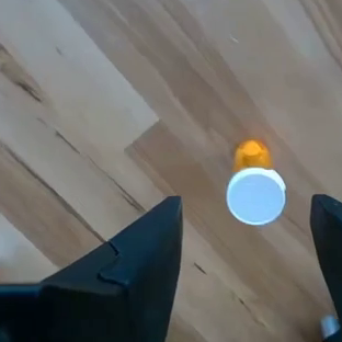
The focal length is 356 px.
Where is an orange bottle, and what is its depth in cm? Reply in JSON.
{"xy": [254, 185], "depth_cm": 15.6}
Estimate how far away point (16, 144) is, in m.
0.22
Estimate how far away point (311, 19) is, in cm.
19.1
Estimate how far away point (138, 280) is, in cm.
6.3
